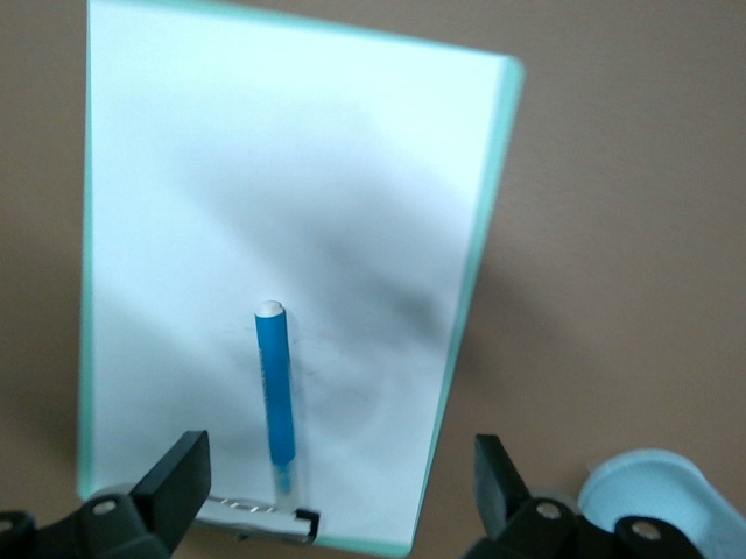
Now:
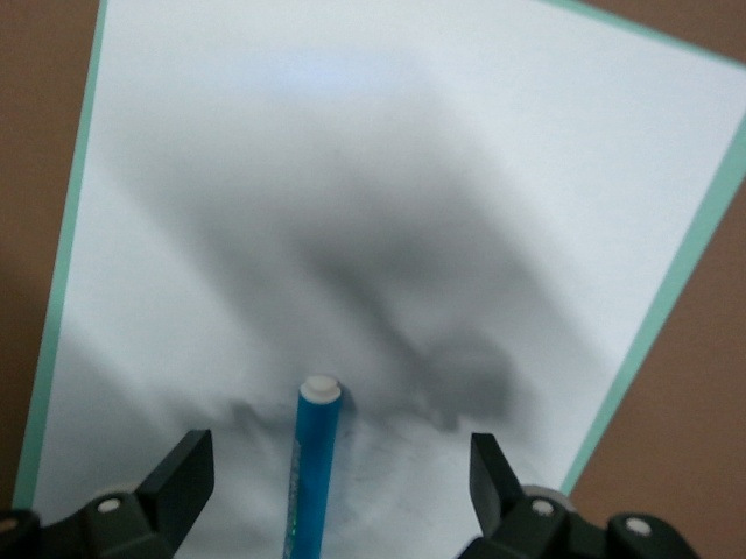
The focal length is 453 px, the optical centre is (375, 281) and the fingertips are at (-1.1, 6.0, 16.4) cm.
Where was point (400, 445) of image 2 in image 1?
[332, 343]
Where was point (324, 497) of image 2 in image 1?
[288, 393]
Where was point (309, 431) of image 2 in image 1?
[267, 339]
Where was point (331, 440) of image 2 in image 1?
[285, 347]
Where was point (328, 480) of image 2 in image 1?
[288, 378]
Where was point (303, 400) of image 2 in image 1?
[259, 318]
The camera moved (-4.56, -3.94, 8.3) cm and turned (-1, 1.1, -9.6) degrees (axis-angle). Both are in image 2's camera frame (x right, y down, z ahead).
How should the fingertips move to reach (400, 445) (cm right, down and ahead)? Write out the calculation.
In image 1: (332, 343)
Lens distortion: small
Without the rotation = (332, 343) rotated by (1, -1.1, 9.6) degrees = (314, 326)
Disparity in y = 326 - 445 = -119 px
Pixels from centre = 326 - 281 = 45 px
Depth = (focal length * move down - pixels from centre * move ahead) / disparity = (453 * (-3.94) - 45 * 8.3) / (-119) = (-1784.82 - 373.5) / (-119) = -2158.32 / (-119) = 18.1 cm
Right of the camera = (x - centre x) * depth / focal length = (400 - 375) * 18.1 / 453 = 1.0 cm
Down from the camera = (y - centre y) * depth / focal length = (445 - 281) * 18.1 / 453 = 6.6 cm
Offset = (right, down, depth) - fingertips = (1.0, 6.6, 18.1) - (-1.1, 6.0, 16.4) = (2.1, 0.6, 1.7) cm
Between the fingers? no
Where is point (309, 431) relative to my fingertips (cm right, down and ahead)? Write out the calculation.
In image 1: (267, 339)
Lens distortion: small
Without the rotation = (267, 339) rotated by (1, -1.1, 9.6) degrees = (250, 312)
Disparity in y = 312 - 431 = -119 px
Pixels from centre = 312 - 281 = 31 px
Depth = (focal length * move down - pixels from centre * move ahead) / disparity = (453 * (-3.94) - 31 * 8.3) / (-119) = (-1784.82 - 257.3) / (-119) = -2042.12 / (-119) = 17.2 cm
Right of the camera = (x - centre x) * depth / focal length = (309 - 375) * 17.2 / 453 = -2.5 cm
Down from the camera = (y - centre y) * depth / focal length = (431 - 281) * 17.2 / 453 = 5.7 cm
Offset = (right, down, depth) - fingertips = (-2.5, 5.7, 17.2) - (-1.1, 6.0, 16.4) = (-1.4, -0.3, 0.8) cm
Between the fingers? maybe
